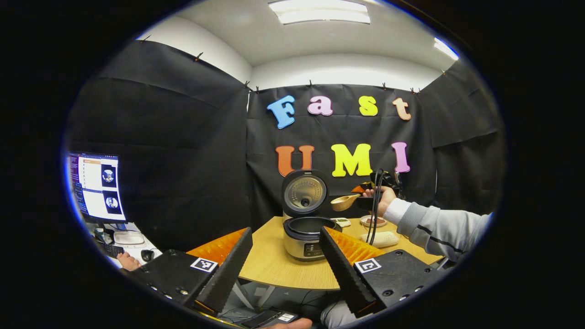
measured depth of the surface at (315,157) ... 1.15m
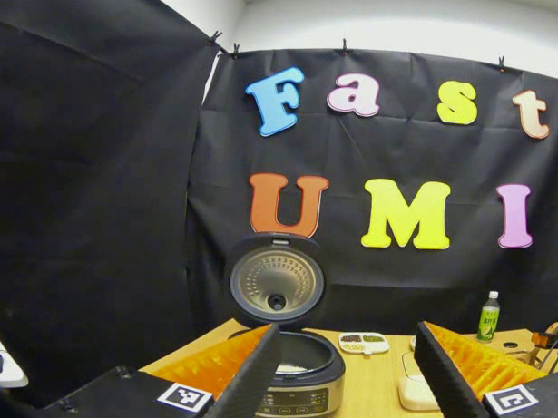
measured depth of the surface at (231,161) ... 1.19m
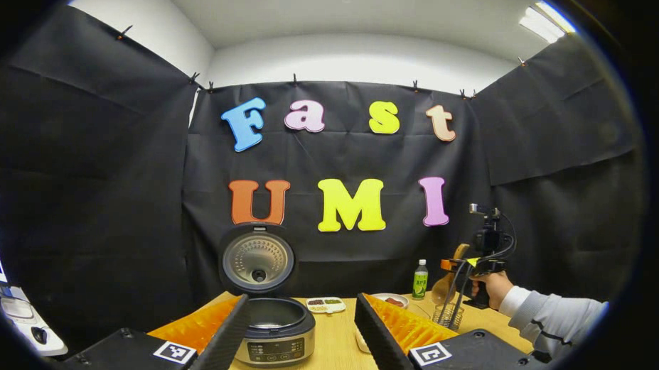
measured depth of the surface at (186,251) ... 0.96m
